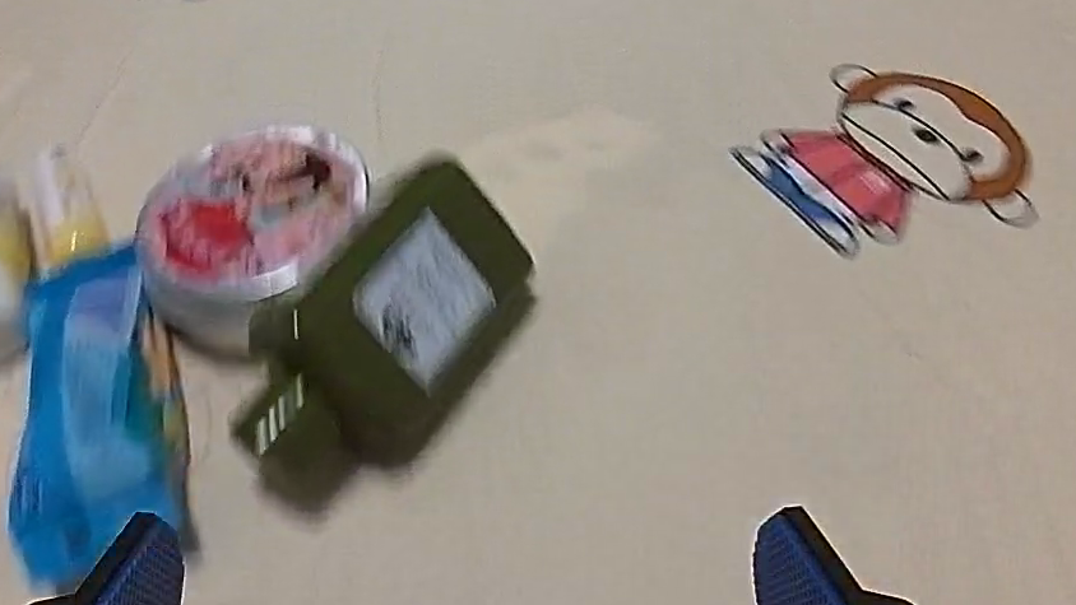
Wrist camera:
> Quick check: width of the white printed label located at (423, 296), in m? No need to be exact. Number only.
0.03
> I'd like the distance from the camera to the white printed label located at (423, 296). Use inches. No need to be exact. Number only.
7
